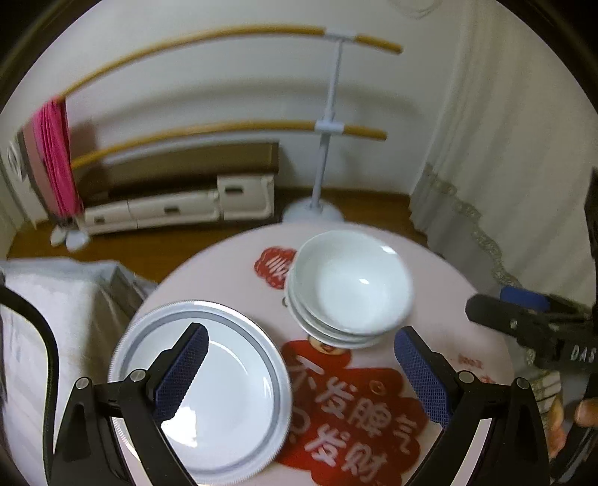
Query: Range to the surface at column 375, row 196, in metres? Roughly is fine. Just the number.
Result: 1.66
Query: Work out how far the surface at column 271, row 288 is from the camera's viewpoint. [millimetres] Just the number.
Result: 312
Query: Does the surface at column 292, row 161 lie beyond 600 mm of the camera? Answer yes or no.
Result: yes
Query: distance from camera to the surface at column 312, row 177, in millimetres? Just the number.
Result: 1502
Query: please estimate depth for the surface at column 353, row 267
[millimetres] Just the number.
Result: 276
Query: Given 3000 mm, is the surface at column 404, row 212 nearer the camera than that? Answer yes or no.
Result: yes
